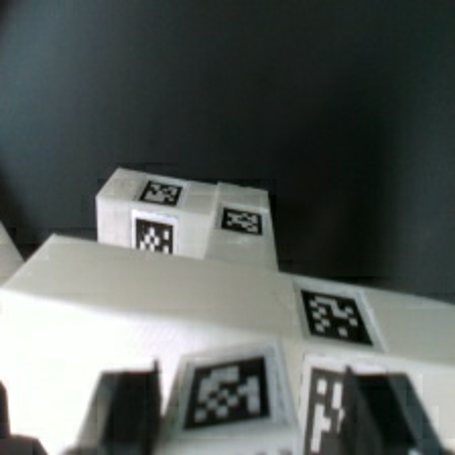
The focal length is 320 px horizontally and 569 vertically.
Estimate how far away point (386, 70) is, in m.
0.18
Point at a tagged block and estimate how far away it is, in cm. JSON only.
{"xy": [183, 214], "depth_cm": 16.2}
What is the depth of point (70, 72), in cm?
18.4
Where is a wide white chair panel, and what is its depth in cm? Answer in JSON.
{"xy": [122, 305], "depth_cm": 10.0}
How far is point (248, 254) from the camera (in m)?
0.14
